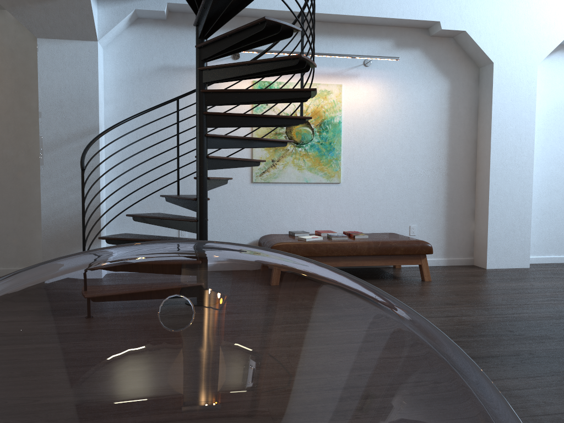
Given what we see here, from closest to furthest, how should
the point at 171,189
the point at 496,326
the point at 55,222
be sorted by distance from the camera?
the point at 496,326, the point at 55,222, the point at 171,189

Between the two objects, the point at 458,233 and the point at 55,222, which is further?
the point at 458,233

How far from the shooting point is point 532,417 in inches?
89.0

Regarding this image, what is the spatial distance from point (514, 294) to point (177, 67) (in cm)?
434

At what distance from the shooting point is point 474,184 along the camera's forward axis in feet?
20.8

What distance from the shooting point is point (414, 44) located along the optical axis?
6084 millimetres

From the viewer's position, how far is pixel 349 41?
19.5 feet

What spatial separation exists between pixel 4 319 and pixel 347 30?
6.03 meters

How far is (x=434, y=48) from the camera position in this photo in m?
6.13

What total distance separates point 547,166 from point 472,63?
5.66ft

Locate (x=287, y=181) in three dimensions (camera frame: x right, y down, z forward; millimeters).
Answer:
(63, -363, 5907)

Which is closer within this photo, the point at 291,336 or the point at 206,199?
the point at 291,336

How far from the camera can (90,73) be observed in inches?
204

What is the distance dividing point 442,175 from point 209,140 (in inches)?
132

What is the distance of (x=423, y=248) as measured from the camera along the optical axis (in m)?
5.29

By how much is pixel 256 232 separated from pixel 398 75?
263cm

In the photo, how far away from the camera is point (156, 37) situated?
555cm

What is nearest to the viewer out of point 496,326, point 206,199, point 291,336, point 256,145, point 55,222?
point 291,336

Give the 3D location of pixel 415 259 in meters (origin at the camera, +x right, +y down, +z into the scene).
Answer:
(1.46, 0.53, 5.34)

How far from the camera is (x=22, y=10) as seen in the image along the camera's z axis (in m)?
4.82

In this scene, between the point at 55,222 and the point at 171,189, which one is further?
the point at 171,189

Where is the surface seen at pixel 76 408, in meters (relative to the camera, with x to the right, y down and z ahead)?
(-0.20, 0.20, 0.48)

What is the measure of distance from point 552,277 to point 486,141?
181cm
